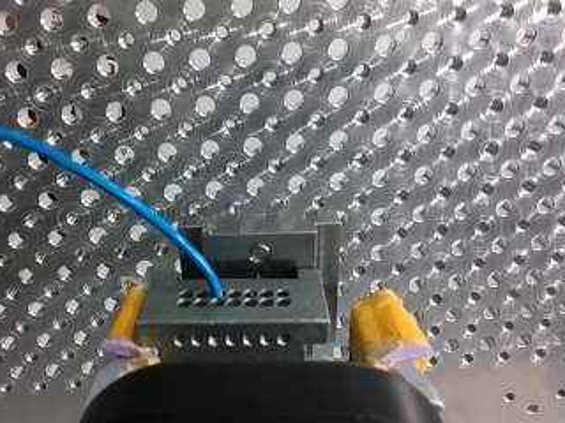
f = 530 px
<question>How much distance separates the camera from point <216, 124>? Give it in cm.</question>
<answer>23.4 cm</answer>
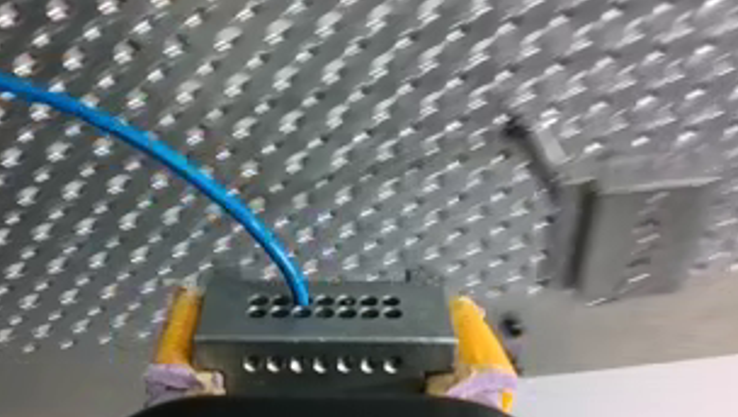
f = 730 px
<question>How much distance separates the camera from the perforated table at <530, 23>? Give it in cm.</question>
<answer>28.5 cm</answer>
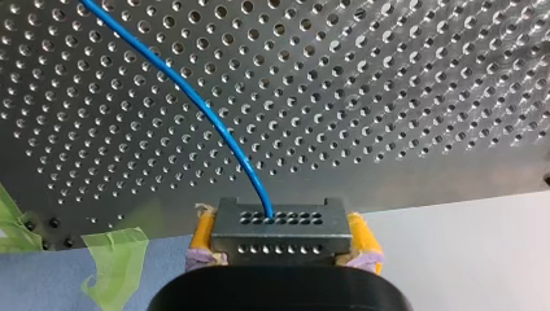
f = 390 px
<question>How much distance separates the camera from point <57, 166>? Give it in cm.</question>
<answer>36.8 cm</answer>
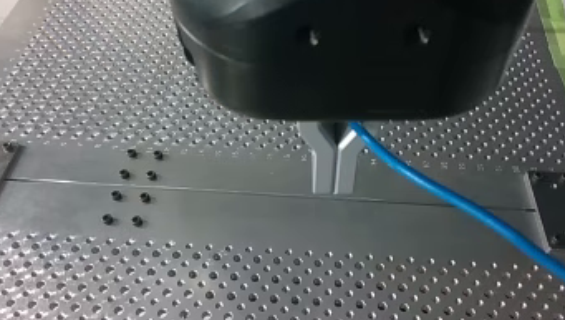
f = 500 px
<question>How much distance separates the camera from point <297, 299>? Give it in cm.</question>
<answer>46.8 cm</answer>
